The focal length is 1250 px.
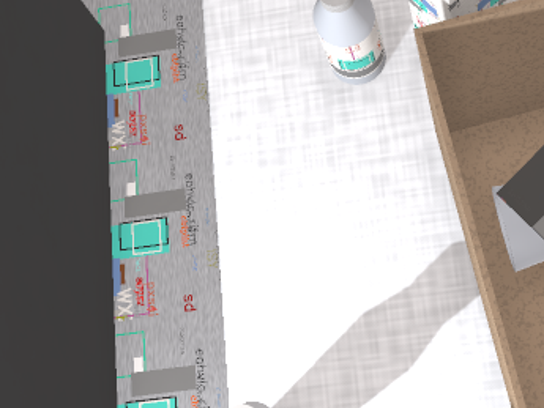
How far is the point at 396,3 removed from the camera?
1175 millimetres

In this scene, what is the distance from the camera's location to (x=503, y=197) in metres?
0.94

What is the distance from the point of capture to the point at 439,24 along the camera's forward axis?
92.1 cm

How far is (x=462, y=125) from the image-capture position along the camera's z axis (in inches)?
43.79
